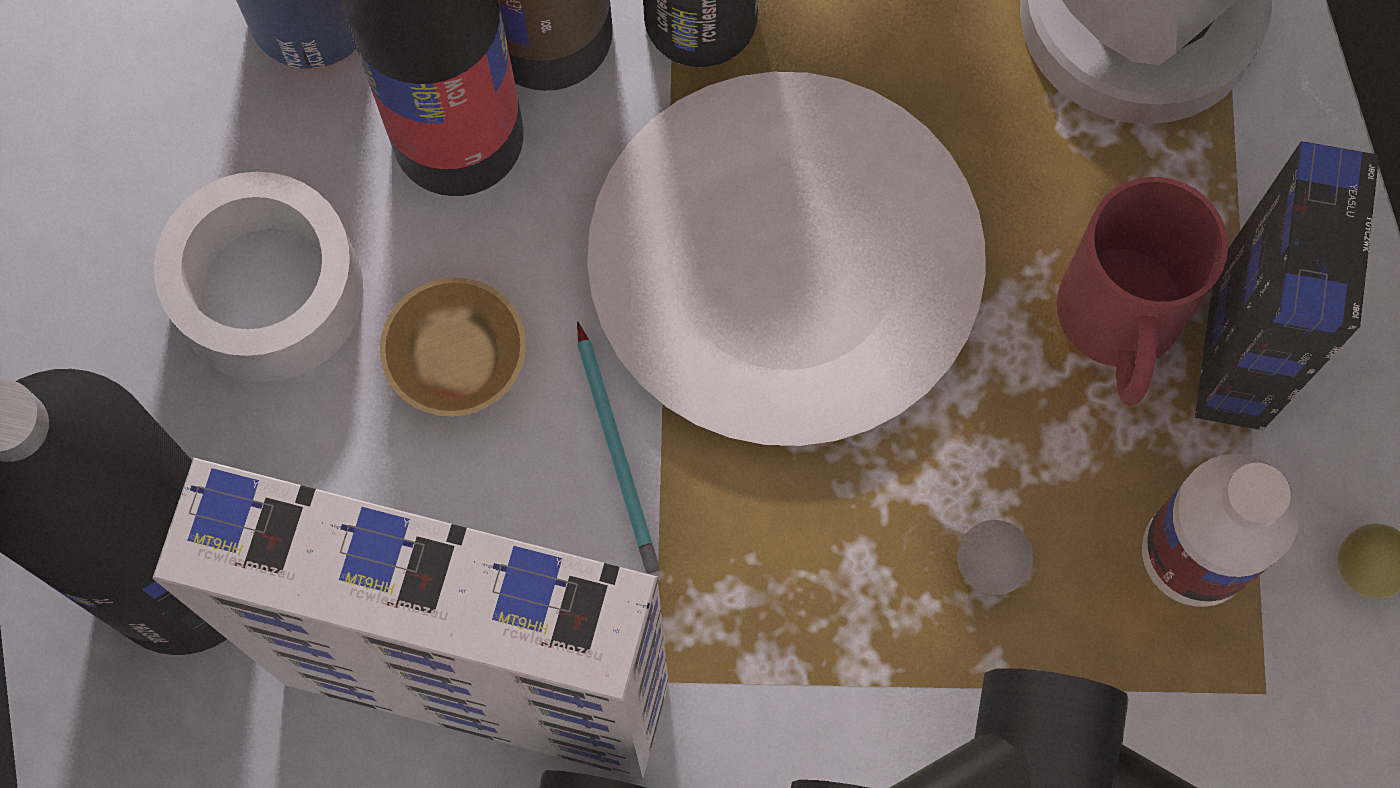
Operator: The ball at (x=995, y=557): how much farther than the box at (x=423, y=616), in mm?
Robot: 253
Operator: Find out if the bottle at (x=95, y=502) is farther than 2000mm from the camera
True or false?
Robot: false
Operator: Quick one: depth of the point at (x=833, y=312), in mm?
Robot: 1180
Operator: Find the depth of the point at (x=863, y=350). Answer in mm.
Robot: 1171
